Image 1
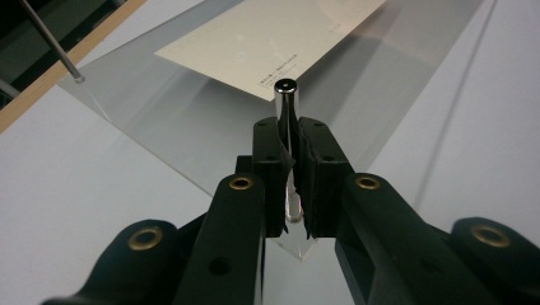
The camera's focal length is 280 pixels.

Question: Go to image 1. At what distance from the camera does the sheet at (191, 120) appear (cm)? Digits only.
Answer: 25.2

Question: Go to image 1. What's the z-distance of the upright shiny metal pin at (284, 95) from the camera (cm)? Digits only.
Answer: 10.0

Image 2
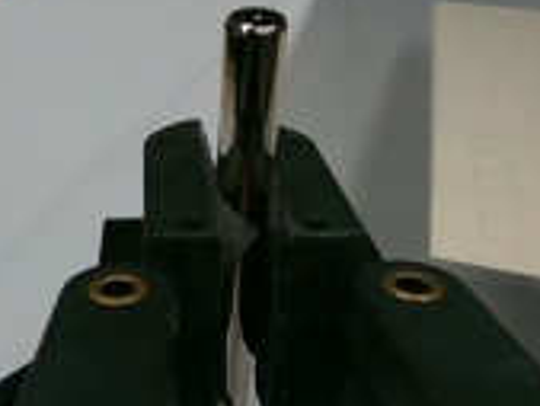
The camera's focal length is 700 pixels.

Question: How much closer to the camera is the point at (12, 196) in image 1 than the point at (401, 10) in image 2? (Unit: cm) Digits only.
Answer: 8.8

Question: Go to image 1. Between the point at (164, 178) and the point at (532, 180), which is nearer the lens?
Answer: point at (532, 180)

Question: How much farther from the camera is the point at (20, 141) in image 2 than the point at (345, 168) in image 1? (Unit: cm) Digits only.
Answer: 19.2

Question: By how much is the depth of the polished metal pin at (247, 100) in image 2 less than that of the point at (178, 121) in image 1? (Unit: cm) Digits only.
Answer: 16.3

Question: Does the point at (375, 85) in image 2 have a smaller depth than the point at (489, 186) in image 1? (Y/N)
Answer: N

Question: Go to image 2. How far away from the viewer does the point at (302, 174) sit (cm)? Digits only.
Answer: 9.8

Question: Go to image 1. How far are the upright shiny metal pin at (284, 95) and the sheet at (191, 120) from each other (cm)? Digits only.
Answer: 17.0

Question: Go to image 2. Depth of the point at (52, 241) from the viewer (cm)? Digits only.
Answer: 24.0

